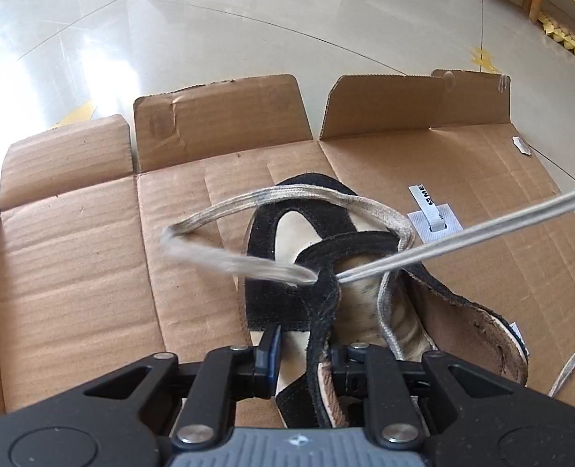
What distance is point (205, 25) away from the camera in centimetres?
40.1

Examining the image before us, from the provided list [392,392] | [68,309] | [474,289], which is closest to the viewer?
[392,392]

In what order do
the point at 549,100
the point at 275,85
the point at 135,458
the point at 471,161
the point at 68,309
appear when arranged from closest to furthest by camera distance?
1. the point at 135,458
2. the point at 68,309
3. the point at 275,85
4. the point at 471,161
5. the point at 549,100

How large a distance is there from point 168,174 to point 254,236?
10.9 centimetres

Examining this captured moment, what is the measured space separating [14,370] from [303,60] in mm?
406

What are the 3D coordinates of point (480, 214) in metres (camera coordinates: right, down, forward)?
(0.171, -0.019, 0.275)

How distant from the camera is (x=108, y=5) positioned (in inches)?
17.18

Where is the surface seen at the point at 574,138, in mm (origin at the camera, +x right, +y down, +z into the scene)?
(468, -163, 412)

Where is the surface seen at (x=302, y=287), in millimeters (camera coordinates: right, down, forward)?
(7, 25, 158)

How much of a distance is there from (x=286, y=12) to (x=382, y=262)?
0.46 metres

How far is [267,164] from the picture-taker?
26.8 cm

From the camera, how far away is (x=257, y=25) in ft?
1.34

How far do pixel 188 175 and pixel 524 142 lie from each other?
1.280 feet

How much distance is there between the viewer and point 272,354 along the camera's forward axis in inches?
4.46

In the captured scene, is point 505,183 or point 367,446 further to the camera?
point 505,183

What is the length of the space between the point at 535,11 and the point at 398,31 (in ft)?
2.96

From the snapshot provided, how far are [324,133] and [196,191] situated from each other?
0.12 meters

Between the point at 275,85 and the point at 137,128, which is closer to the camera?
the point at 137,128

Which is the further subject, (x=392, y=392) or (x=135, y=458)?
(x=392, y=392)

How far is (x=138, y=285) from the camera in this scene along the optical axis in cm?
20.5

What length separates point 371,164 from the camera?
0.932 feet

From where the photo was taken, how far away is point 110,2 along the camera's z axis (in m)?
0.44

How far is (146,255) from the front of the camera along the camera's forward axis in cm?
21.7
